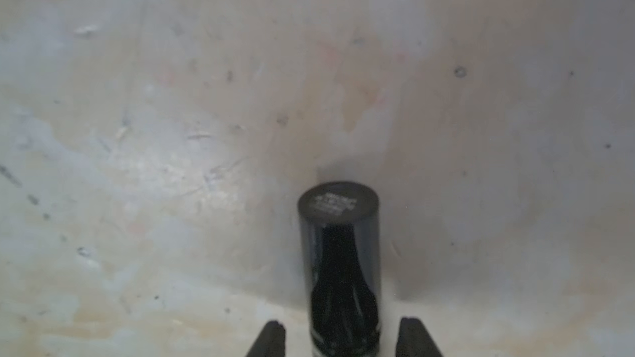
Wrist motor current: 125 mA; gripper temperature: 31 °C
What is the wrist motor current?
The wrist motor current is 125 mA.
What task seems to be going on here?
The gripper seems to be lining up to grasp something on the surface, or to have just let it go.
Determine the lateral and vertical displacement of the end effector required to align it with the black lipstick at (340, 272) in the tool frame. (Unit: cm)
Left 0.1 cm; up 2.6 cm
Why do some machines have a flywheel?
A flywheel stores rotational energy and helps keep the machine's speed steady.
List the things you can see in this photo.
A black cylinder, two dark gripper tips, a scuffed pale surface
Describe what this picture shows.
A glossy black cylinder with a flat end sits on a pale, scuffed and speckled surface, with two dark gripper tips on either side of it at the bottom edge.
